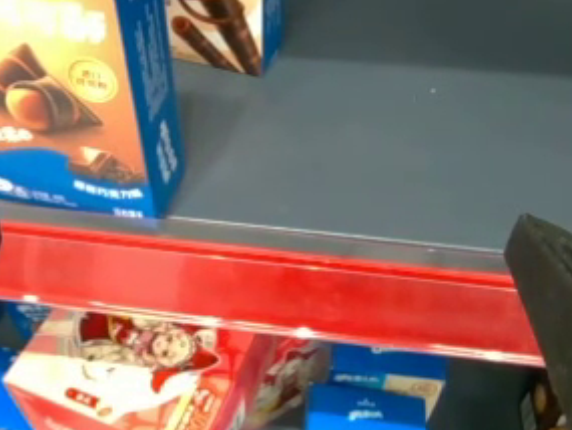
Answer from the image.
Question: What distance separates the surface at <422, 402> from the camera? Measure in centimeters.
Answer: roughly 54.6 centimeters

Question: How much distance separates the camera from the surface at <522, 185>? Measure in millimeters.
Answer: roughly 309 millimeters

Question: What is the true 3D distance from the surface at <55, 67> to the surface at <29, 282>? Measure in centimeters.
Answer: roughly 10.9 centimeters

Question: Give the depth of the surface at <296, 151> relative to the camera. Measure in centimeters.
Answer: roughly 31.9 centimeters

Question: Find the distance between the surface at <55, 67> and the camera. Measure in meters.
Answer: roughly 0.227 meters

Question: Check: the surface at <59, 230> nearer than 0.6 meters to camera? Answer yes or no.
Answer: yes

